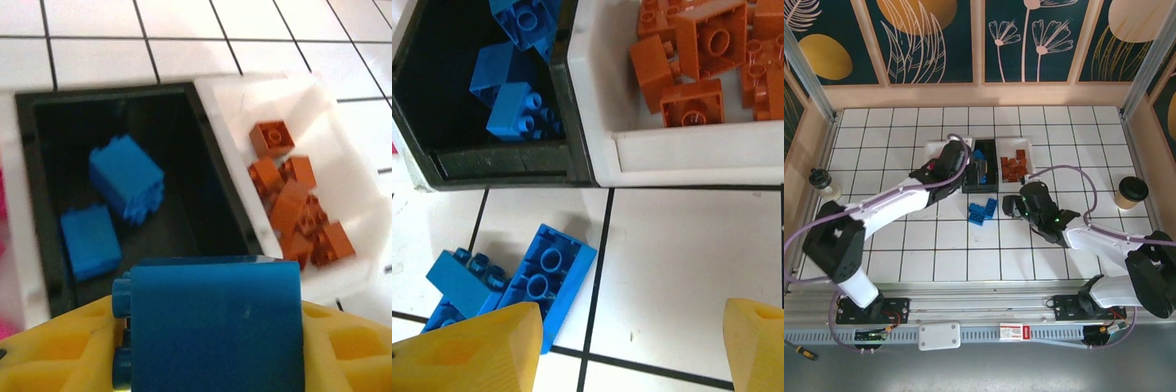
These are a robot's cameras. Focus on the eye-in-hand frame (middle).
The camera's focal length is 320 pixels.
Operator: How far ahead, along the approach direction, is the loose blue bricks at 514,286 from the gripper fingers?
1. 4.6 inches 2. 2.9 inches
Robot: 2. 2.9 inches
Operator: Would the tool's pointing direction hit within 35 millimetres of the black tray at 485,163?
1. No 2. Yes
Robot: 1. No
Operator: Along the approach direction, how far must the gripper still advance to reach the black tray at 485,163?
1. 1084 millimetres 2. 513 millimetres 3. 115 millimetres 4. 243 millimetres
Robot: 3. 115 millimetres
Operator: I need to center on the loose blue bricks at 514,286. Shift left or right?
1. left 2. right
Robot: 1. left
